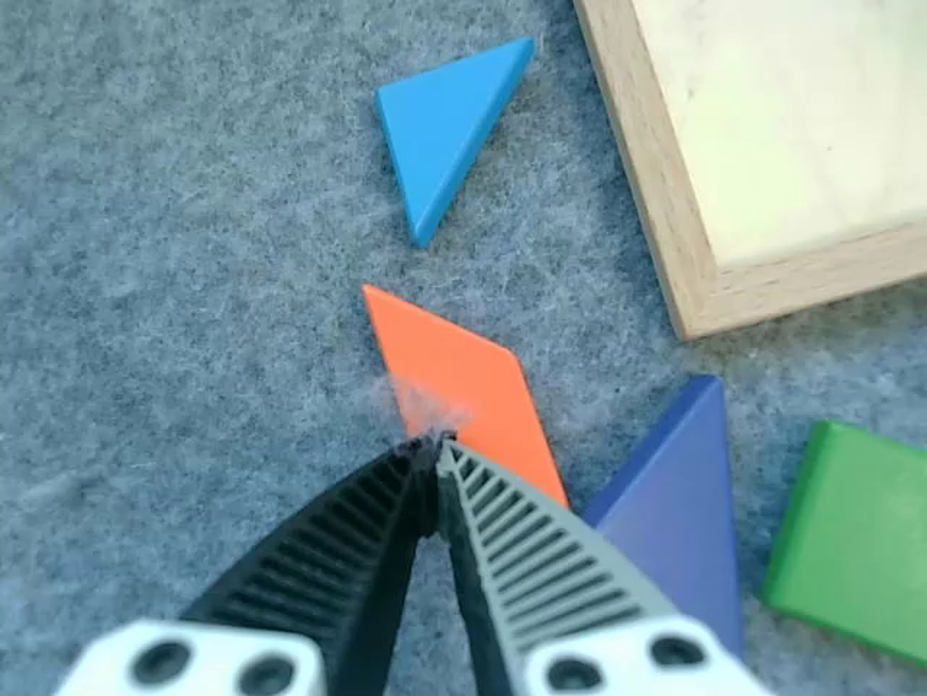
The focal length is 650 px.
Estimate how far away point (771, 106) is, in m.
0.130
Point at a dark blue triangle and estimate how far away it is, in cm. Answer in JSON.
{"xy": [664, 511], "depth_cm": 11.6}
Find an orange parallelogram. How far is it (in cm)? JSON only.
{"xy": [439, 363], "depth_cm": 12.9}
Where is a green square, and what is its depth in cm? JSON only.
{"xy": [848, 569], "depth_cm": 11.3}
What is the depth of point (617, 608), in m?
0.081
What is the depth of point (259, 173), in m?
0.149
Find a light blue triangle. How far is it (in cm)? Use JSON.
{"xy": [439, 115], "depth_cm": 13.4}
